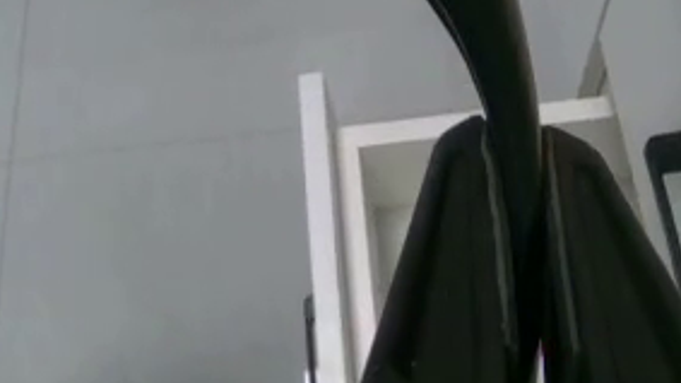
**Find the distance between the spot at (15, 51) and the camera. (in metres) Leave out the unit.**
1.255

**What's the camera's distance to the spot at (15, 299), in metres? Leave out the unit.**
1.115

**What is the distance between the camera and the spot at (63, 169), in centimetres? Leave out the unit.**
116.7

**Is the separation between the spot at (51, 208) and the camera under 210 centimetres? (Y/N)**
Y

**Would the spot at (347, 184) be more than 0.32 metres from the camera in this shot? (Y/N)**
Y

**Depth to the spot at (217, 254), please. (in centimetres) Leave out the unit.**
107.0

